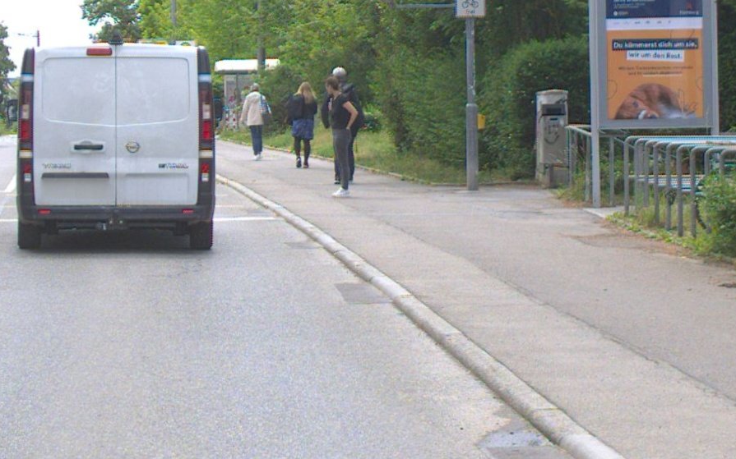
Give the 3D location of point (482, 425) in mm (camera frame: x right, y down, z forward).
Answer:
(517, 881, 12847)

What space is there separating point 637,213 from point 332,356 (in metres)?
15.3

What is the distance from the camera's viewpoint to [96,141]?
25149 millimetres

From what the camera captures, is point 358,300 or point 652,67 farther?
point 652,67

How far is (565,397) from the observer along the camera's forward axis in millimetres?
13606

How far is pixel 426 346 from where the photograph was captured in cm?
1654

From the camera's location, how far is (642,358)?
15484mm

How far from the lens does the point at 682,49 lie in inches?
1341

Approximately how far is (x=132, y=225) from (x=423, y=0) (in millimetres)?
22941

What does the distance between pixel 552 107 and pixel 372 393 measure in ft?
93.8

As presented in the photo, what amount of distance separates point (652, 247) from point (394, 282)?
4.73 m

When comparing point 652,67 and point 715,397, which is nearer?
point 715,397

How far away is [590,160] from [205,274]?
18.9 m

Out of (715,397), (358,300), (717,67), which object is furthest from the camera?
(717,67)

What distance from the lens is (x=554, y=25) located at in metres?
44.1

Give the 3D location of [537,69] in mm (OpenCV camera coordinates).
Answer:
(2527, -2378, 42267)

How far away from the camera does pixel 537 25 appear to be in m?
45.7

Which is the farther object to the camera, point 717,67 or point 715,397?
point 717,67

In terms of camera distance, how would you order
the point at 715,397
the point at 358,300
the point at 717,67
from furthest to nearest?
the point at 717,67
the point at 358,300
the point at 715,397

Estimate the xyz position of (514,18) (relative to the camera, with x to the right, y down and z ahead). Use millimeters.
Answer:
(2302, -3306, 44543)

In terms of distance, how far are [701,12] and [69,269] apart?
511 inches

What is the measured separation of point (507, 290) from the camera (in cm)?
2022

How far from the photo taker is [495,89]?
4591 cm
